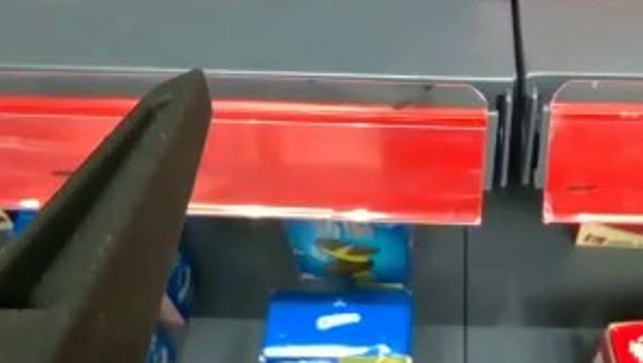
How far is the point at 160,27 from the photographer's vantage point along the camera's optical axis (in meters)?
0.244

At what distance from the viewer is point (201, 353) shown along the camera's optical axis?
0.597 m

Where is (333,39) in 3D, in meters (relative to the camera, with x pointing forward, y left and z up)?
(0.230, -0.004, 0.046)

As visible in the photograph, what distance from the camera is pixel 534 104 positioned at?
209 millimetres

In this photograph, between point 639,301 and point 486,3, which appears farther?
point 639,301

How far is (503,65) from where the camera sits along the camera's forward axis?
213mm

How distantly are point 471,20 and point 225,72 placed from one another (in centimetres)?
8.2

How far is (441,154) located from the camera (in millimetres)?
217

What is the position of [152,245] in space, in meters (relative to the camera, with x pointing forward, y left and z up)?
(0.101, 0.022, -0.008)

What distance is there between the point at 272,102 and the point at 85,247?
0.138 metres

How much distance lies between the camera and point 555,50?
0.213 metres

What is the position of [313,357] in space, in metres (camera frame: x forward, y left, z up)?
(0.468, 0.002, -0.112)

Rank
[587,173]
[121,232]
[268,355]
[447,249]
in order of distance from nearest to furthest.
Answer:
[121,232], [587,173], [268,355], [447,249]

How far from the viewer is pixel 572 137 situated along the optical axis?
0.674 feet

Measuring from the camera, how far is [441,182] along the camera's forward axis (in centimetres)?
22.3

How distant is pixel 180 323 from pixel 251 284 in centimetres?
6.4

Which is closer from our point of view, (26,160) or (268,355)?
(26,160)

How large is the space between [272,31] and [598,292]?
45.7cm

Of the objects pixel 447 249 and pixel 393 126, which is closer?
pixel 393 126

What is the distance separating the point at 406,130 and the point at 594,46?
0.067 meters

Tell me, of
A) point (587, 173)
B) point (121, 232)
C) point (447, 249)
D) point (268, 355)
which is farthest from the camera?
point (447, 249)

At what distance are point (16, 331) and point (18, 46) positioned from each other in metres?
0.191

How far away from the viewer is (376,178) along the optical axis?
0.227 meters
